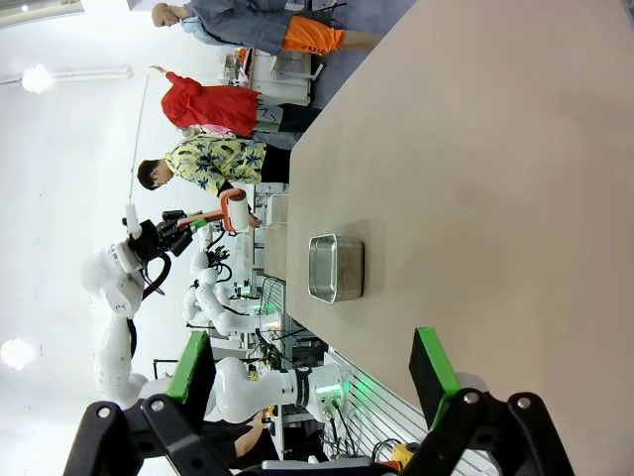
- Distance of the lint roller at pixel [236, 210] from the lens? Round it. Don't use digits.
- eighty-four centimetres
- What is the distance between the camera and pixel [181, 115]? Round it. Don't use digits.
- two hundred seventy-one centimetres
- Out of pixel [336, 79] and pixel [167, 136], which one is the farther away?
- pixel [167, 136]
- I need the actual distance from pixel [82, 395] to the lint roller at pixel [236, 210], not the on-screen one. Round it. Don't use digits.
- five hundred thirteen centimetres
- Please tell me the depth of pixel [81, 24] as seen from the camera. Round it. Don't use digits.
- three hundred forty-eight centimetres
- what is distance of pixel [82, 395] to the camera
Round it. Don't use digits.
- four hundred twelve centimetres
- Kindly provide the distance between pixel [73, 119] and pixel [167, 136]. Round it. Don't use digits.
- one hundred forty-six centimetres
